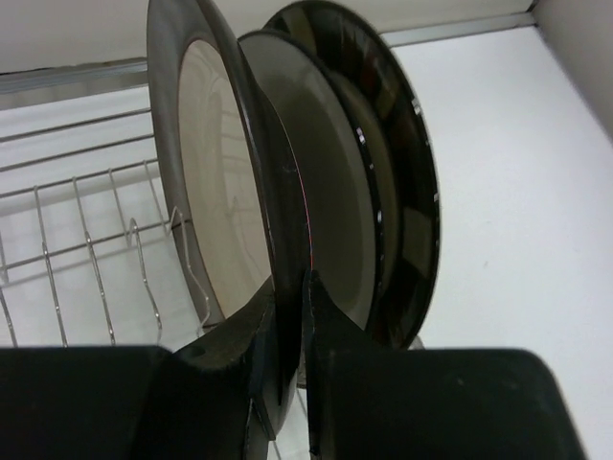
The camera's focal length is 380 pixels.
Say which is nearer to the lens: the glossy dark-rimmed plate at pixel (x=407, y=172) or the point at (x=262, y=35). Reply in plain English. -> In the depth comparison of the glossy dark-rimmed plate at pixel (x=407, y=172) and the point at (x=262, y=35), the closer one is the glossy dark-rimmed plate at pixel (x=407, y=172).
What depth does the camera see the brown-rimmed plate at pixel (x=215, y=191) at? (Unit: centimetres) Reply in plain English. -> By my estimate, the brown-rimmed plate at pixel (x=215, y=191) is 21.3 cm from the camera.
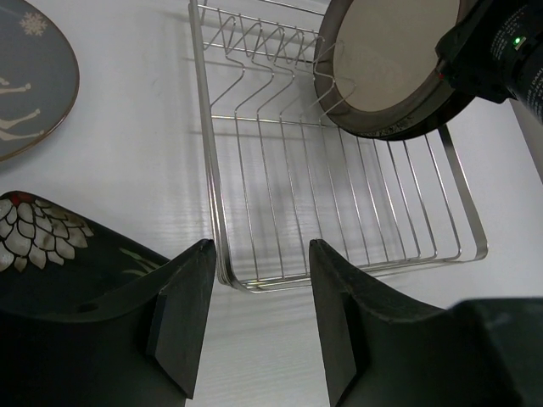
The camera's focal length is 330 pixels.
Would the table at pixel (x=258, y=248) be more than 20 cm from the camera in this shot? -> Yes.
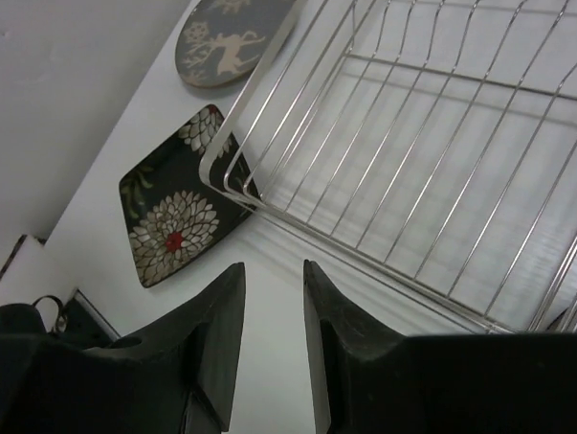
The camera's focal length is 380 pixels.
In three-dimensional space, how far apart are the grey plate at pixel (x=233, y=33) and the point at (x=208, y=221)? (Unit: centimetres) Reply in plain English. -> Straight-line distance, the grey plate at pixel (x=233, y=33) to the point at (x=208, y=221): 29.9 cm.
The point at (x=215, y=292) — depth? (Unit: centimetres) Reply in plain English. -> By my estimate, the point at (x=215, y=292) is 10.9 cm from the camera.
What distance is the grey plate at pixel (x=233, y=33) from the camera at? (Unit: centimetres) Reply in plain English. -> Looking through the camera, the grey plate at pixel (x=233, y=33) is about 56.6 cm away.
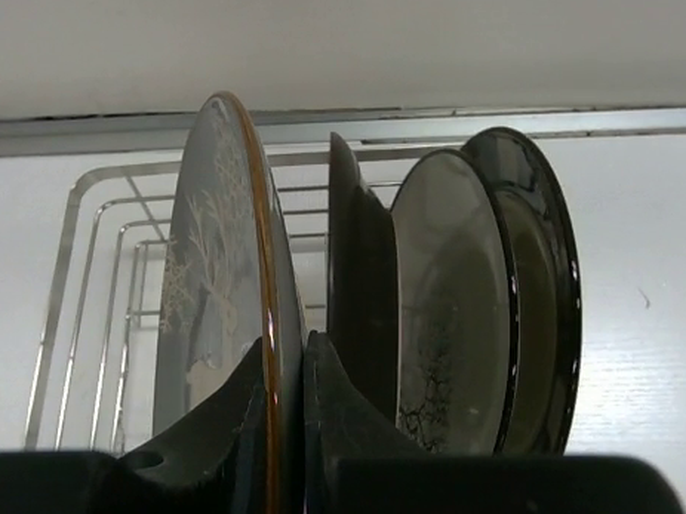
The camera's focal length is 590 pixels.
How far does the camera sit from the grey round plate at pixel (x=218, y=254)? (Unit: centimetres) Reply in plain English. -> From the viewpoint of this photo, the grey round plate at pixel (x=218, y=254) is 21.6 cm away.
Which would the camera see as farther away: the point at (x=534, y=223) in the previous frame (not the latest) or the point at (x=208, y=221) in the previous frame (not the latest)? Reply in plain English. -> Comparing the point at (x=534, y=223) in the previous frame (not the latest) with the point at (x=208, y=221) in the previous frame (not the latest), the object at greater depth is the point at (x=208, y=221) in the previous frame (not the latest).
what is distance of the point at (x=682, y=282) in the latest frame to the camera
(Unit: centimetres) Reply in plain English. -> The range from the camera to the point at (x=682, y=282) in the latest frame is 46.6 cm.
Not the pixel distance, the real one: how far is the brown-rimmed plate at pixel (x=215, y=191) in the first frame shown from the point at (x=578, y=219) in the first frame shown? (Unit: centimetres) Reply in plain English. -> The point at (x=578, y=219) in the first frame shown lies at a distance from the brown-rimmed plate at pixel (x=215, y=191) in the first frame shown of about 41.9 cm.
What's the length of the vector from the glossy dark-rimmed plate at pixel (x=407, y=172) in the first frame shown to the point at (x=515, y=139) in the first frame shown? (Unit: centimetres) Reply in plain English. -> The glossy dark-rimmed plate at pixel (x=407, y=172) in the first frame shown and the point at (x=515, y=139) in the first frame shown are 37.2 cm apart.
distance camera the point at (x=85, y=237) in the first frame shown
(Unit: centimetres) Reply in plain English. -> The estimated depth of the point at (x=85, y=237) in the first frame shown from the camera is 32.3 cm.
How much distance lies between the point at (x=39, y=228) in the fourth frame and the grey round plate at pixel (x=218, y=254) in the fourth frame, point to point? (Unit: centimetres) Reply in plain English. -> The point at (x=39, y=228) in the fourth frame and the grey round plate at pixel (x=218, y=254) in the fourth frame sit about 38.7 cm from each other.
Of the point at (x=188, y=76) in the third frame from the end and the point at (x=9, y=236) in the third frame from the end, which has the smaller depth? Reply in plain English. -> Between the point at (x=188, y=76) in the third frame from the end and the point at (x=9, y=236) in the third frame from the end, the lens is nearest to the point at (x=9, y=236) in the third frame from the end.
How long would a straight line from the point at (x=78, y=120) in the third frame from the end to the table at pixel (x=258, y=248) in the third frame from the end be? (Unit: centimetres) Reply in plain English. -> The distance separating the point at (x=78, y=120) in the third frame from the end and the table at pixel (x=258, y=248) in the third frame from the end is roughly 23.4 cm.
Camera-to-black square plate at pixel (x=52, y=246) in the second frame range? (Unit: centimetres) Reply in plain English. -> The range from the camera to the black square plate at pixel (x=52, y=246) in the second frame is 28.8 cm.
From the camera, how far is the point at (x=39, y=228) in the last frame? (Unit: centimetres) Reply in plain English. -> The point at (x=39, y=228) in the last frame appears at a camera distance of 52.4 cm.
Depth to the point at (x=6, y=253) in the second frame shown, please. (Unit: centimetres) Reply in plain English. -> The distance between the lens and the point at (x=6, y=253) in the second frame shown is 27.4 cm.
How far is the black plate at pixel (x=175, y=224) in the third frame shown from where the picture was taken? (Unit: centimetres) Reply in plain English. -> The black plate at pixel (x=175, y=224) in the third frame shown appears at a camera distance of 49.1 cm.
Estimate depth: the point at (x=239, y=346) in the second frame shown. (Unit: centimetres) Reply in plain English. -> Along the camera's viewing axis, the point at (x=239, y=346) in the second frame shown is 33.5 cm out.
